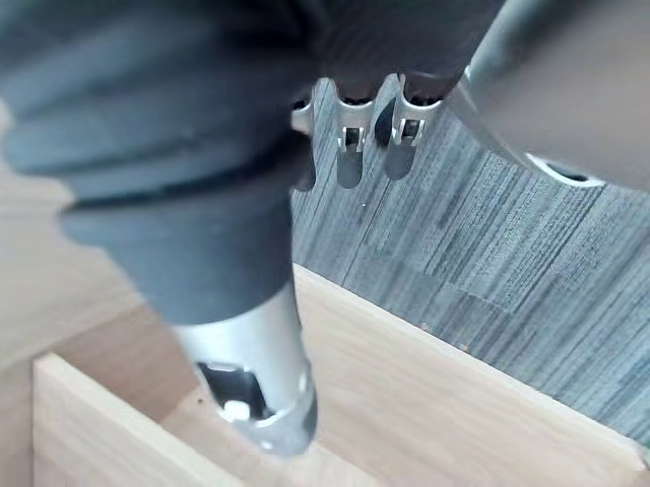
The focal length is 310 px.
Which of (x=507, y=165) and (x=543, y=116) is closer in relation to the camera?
(x=543, y=116)

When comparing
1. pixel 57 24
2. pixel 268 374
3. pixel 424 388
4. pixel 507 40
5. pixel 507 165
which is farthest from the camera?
pixel 424 388

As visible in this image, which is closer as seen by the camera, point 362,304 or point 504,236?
point 504,236

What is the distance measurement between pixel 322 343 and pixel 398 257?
0.243m

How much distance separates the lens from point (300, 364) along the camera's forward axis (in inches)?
2.64

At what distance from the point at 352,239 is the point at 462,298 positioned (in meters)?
0.245

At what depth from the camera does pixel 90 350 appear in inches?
14.38

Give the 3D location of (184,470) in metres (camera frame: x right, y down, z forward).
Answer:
(-0.116, 0.193, 0.275)

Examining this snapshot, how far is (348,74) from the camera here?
6.4 centimetres

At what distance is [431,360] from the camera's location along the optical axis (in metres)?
0.595

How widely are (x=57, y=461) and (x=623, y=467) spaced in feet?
2.840

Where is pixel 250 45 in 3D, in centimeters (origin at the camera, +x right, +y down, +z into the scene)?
(-0.8, -2.6, 3.9)

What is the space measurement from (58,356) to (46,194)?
0.571ft

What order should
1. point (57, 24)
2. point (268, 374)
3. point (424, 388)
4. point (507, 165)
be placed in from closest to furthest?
point (57, 24) → point (268, 374) → point (507, 165) → point (424, 388)

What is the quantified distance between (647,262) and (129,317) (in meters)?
0.794

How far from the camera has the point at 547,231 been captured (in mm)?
529

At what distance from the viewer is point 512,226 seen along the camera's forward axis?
543 mm

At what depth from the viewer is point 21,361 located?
29.5 cm

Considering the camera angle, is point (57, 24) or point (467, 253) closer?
point (57, 24)

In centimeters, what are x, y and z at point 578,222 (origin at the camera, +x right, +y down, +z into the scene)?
(44.0, -5.3, 51.0)

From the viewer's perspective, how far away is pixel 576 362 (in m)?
0.570

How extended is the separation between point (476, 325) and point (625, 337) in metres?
0.238

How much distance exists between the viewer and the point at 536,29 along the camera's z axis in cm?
11.6
